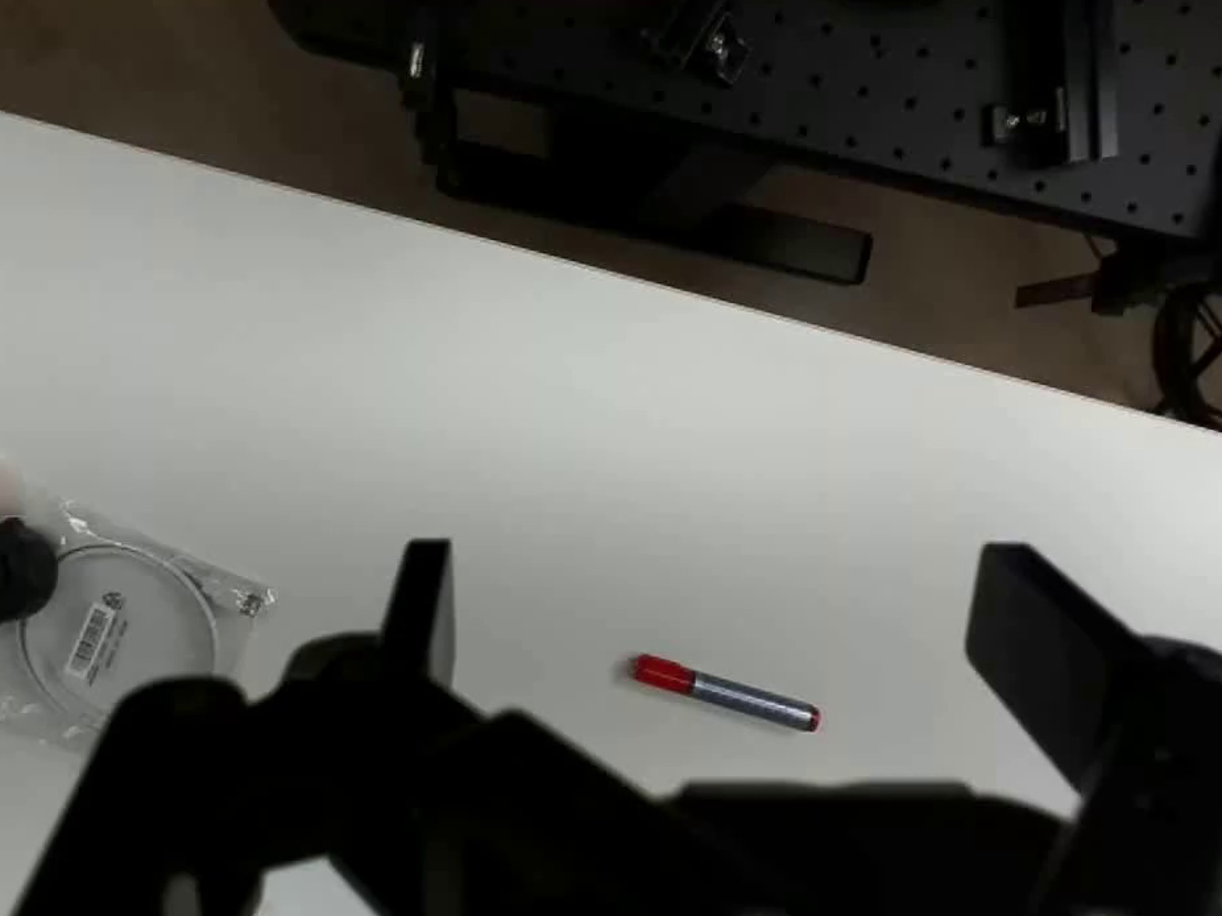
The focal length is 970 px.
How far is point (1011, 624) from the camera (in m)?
0.149
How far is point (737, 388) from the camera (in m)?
0.638
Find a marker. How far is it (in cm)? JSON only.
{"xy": [658, 672], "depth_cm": 63.6}
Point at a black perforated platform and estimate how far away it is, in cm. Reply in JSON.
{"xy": [869, 86], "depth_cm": 58.3}
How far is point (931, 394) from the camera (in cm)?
64.2
